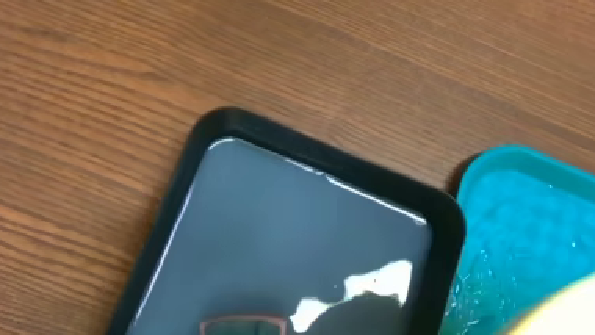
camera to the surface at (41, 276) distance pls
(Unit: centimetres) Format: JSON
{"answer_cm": 31.8}
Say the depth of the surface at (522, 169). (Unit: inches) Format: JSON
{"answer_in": 15.0}
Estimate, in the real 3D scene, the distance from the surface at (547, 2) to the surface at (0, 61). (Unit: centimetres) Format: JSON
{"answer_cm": 42.8}
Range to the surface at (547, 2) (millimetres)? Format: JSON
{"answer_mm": 438}
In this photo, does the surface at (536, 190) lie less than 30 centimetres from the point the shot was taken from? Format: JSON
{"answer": false}
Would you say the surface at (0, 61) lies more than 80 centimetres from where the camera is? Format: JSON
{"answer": false}
